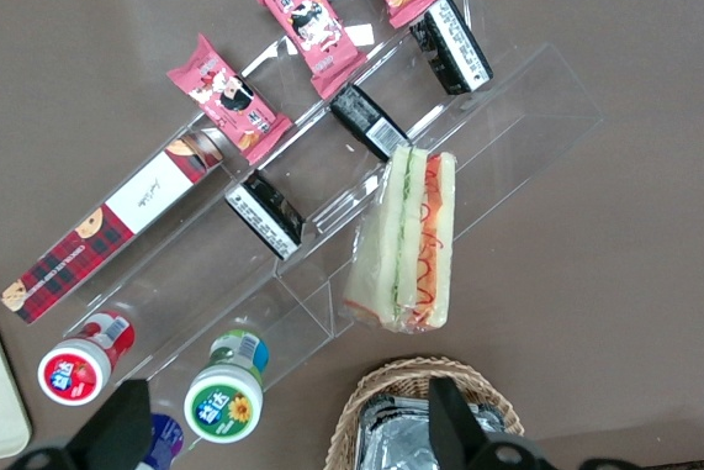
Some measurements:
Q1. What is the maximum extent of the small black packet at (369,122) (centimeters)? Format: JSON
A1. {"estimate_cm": 6.4}

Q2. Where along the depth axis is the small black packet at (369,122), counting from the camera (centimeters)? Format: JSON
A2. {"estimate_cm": 38.6}

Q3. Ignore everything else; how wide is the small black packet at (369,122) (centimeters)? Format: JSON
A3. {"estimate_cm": 3.0}

